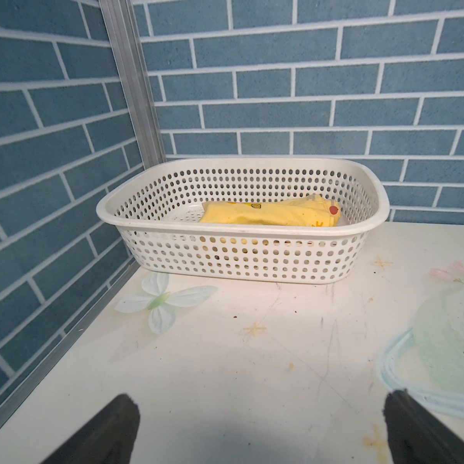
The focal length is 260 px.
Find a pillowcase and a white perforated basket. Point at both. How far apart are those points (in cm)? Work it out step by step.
Pillowcase: pixel (269, 212), depth ~ 35.6 cm
White perforated basket: pixel (241, 257), depth ~ 30.1 cm
Offset in the image plane ~ 6.5 cm
Depth offset = 35.6 - 30.1 = 5.5 cm
Total distance = sqrt(offset in the image plane**2 + depth offset**2) = sqrt(6.5**2 + 5.5**2) = 8.5 cm
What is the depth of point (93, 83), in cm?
36.2
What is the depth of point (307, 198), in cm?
40.8
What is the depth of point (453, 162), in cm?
39.9
